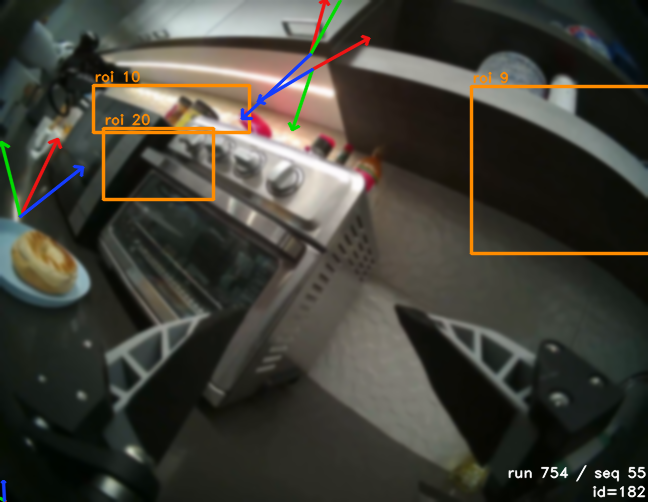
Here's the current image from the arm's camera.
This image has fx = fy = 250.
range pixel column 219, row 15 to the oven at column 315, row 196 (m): 0.84
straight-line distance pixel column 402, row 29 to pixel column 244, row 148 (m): 0.67
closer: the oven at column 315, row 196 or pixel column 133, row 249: oven at column 315, row 196
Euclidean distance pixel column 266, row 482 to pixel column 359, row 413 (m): 0.38
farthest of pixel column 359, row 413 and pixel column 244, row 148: pixel column 359, row 413
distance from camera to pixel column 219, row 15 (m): 0.65
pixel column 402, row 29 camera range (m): 0.62
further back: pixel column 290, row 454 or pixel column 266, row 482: pixel column 290, row 454
